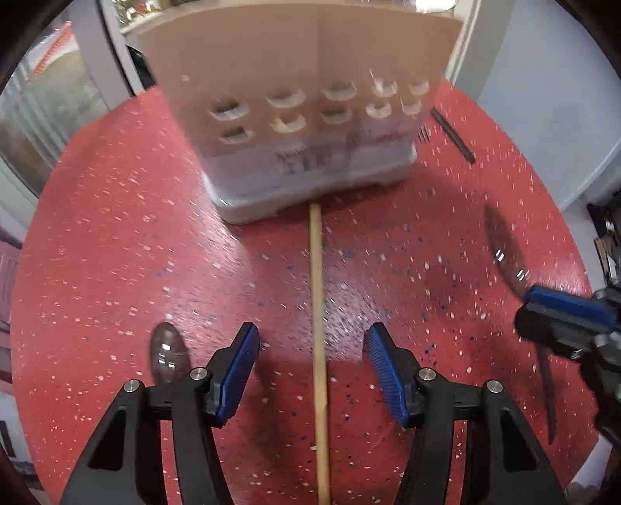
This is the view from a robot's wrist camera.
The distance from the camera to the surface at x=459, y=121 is twenty-four centimetres.
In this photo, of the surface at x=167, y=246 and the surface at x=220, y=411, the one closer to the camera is the surface at x=220, y=411.
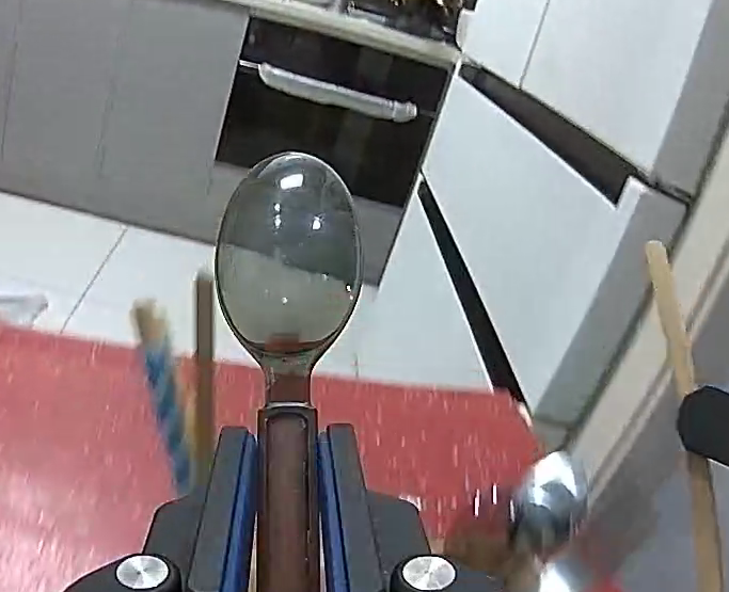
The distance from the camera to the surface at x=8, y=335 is forty-nine centimetres.
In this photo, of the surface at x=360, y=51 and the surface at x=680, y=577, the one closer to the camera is the surface at x=680, y=577.
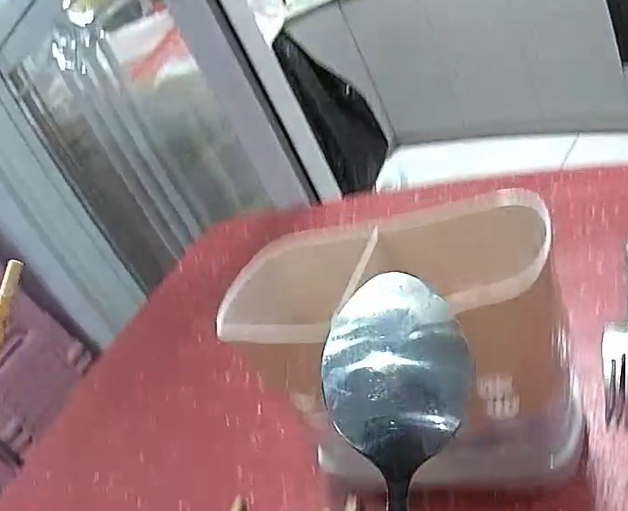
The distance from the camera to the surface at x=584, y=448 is twenty-five centimetres.
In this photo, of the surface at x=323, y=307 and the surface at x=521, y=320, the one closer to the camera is the surface at x=521, y=320.
